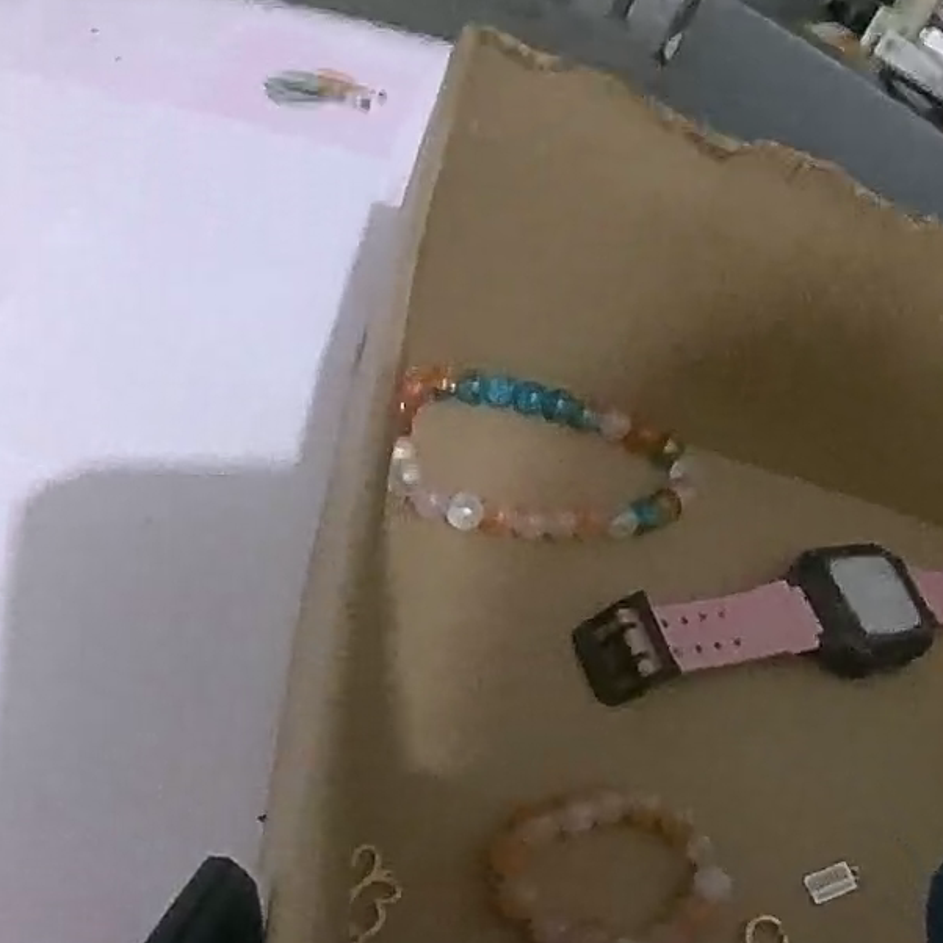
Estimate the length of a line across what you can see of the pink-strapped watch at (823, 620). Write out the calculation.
Real span: about 3.8 cm
Endpoints: (816, 550), (829, 668)
Apparent span = sqrt((829 - 816)^2 + (668 - 550)^2) = 119 px
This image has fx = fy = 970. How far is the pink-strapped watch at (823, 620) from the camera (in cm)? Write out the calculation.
Distance from the camera = focal length * real span / apparent span = 970 * 3.8 / 119 = 31.0 cm
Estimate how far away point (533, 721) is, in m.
0.242
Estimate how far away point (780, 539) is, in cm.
31.9
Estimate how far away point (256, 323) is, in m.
0.274
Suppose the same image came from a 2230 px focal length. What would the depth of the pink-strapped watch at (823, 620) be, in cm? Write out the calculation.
Distance from the camera = focal length * real span / apparent span = 2230 * 3.8 / 119 = 71.2 cm
